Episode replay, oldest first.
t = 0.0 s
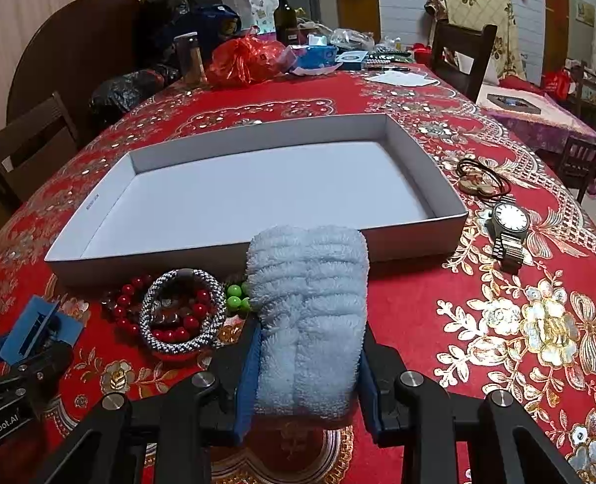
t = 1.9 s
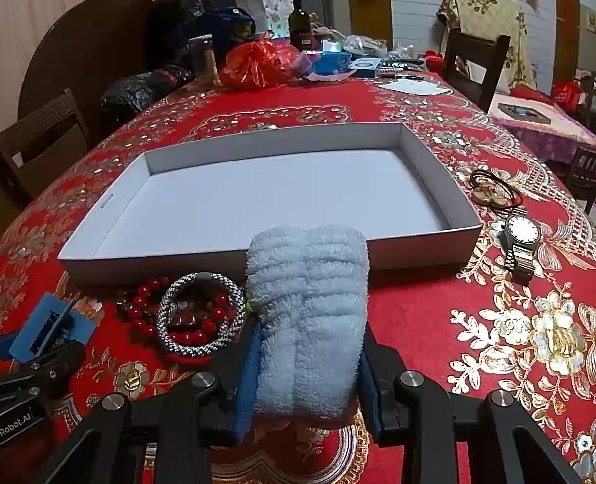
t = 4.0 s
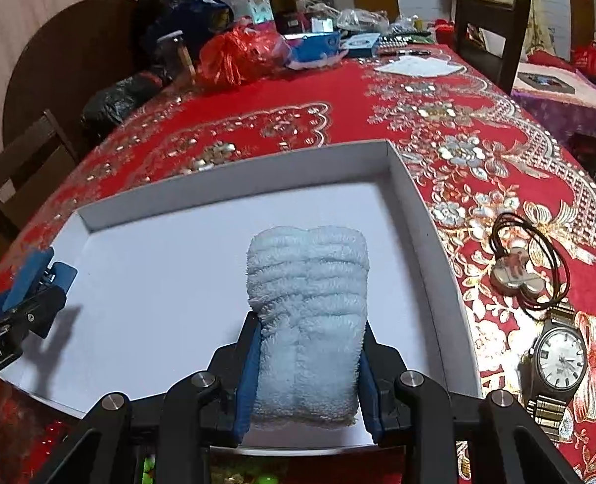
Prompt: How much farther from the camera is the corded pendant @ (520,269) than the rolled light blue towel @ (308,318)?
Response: approx. 46 millimetres

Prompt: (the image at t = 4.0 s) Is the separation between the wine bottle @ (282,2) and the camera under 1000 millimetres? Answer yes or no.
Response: yes

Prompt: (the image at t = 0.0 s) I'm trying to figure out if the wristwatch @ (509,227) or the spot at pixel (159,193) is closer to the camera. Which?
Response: the wristwatch @ (509,227)

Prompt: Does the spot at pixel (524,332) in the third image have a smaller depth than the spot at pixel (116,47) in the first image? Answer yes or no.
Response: yes

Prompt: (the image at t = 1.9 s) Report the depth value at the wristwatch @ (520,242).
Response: approx. 197 millimetres

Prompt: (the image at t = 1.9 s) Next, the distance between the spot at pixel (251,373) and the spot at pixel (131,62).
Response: approx. 1551 millimetres

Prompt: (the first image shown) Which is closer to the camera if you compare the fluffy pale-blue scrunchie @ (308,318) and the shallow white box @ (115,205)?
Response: the fluffy pale-blue scrunchie

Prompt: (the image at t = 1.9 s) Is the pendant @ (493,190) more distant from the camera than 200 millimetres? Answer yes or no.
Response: yes

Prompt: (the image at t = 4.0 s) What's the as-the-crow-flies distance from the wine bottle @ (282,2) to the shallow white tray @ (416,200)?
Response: approx. 854 millimetres

